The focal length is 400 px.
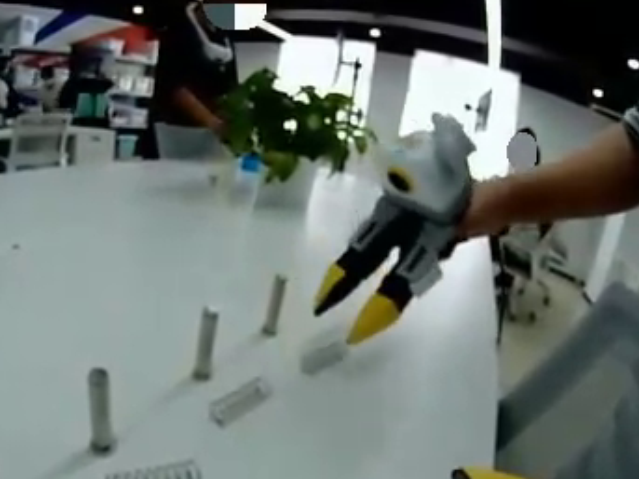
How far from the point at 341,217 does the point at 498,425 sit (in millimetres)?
703

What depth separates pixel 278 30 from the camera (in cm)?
518.8

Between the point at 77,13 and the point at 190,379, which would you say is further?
the point at 77,13

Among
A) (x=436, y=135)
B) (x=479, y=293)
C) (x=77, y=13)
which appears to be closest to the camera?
(x=436, y=135)

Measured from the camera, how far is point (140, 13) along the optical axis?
14.398 ft

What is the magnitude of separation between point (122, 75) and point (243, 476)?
5.203 metres

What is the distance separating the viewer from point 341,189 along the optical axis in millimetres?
1487

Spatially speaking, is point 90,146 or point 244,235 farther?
point 90,146

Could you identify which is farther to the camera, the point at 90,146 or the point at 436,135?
the point at 90,146

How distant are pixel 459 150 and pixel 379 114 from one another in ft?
16.176

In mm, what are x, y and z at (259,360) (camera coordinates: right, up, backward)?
(-49, -103, -321)

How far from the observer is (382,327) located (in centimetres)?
32.0

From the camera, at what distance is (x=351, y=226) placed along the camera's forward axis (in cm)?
90.3

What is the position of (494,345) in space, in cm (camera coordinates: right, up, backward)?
(23.4, -12.7, -46.6)

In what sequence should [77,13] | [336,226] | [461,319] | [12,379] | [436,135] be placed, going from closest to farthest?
[12,379] → [436,135] → [461,319] → [336,226] → [77,13]

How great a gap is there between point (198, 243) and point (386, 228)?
0.331 meters

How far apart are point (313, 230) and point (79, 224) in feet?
1.458

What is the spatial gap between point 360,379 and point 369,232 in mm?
131

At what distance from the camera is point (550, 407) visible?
0.979 ft

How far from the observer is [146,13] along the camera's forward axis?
4.430 meters

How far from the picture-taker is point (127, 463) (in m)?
0.181

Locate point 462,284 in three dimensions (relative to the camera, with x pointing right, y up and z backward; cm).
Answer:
(26.2, -7.3, -67.8)

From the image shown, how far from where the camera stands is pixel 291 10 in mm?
4571
